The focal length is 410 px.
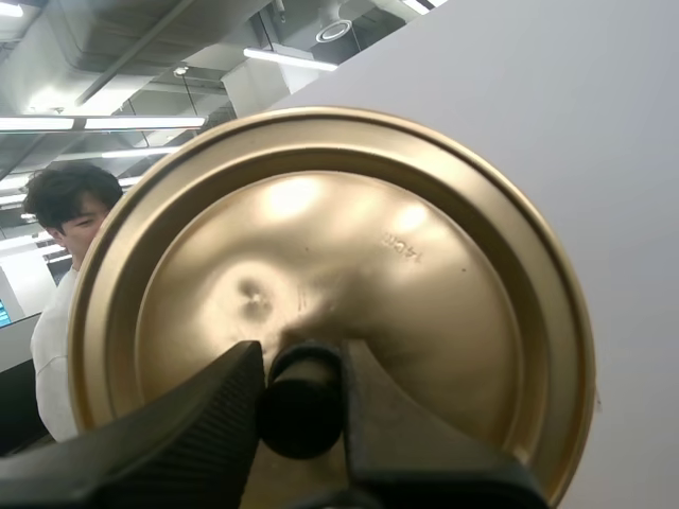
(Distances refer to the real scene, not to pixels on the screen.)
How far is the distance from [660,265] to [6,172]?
5.88 metres

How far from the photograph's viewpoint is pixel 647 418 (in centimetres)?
44.9

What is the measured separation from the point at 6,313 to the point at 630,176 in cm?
495.4

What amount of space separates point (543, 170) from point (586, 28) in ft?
0.47

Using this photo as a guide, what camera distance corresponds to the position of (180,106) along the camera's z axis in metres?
4.92

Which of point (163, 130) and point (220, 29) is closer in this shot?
point (220, 29)

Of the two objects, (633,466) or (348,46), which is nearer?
(633,466)

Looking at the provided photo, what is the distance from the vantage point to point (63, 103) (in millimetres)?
3703

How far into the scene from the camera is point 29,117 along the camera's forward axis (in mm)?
3836

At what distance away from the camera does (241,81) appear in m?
4.65

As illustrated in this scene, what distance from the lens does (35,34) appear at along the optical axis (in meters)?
3.13

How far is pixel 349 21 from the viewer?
4.15m

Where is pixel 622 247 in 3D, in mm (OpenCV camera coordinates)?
(278, -6, 414)

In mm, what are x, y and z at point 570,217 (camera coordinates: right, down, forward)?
(234, -38, 431)

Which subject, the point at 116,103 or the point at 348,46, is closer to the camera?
the point at 116,103

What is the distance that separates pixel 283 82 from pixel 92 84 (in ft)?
5.82

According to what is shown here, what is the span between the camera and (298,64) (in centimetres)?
447.8

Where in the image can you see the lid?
[424,264]
